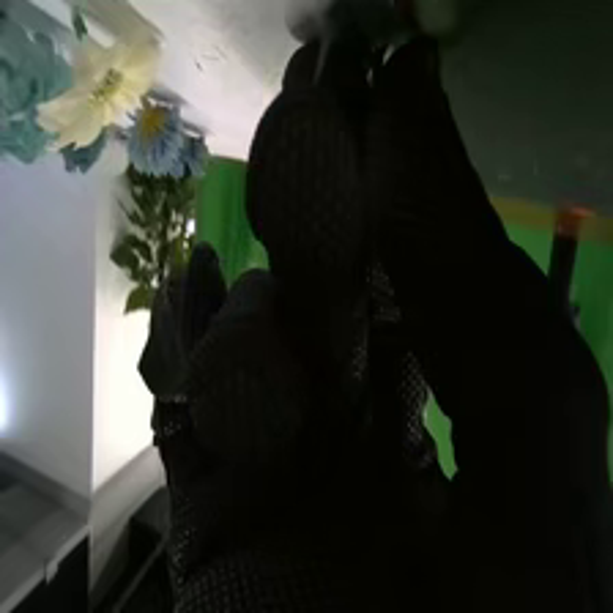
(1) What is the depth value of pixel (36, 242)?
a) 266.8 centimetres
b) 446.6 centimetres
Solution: a
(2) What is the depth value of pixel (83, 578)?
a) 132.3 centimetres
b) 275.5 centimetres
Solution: b
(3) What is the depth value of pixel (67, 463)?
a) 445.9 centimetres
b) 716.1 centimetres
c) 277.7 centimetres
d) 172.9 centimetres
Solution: c
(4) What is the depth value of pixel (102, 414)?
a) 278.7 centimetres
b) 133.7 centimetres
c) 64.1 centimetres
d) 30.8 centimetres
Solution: a
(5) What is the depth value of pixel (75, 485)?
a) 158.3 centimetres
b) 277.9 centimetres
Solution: b
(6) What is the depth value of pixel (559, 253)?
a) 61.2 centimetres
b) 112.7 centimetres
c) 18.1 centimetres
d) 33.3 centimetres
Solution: d
